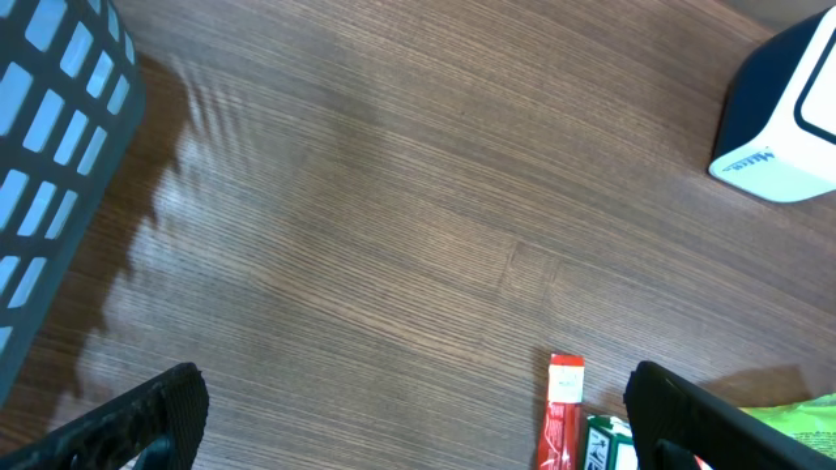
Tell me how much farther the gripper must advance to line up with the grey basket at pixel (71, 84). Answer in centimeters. 12.9 centimeters.
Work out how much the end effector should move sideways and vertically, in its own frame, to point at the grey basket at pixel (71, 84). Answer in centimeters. 15.7 centimeters to the left, 5.0 centimeters up.
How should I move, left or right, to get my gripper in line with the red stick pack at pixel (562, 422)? Right.
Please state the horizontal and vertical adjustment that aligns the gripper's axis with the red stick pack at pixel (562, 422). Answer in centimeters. 10.2 centimeters to the right, 17.8 centimeters down.
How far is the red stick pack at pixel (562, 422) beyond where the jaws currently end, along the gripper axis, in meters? 0.140 meters.
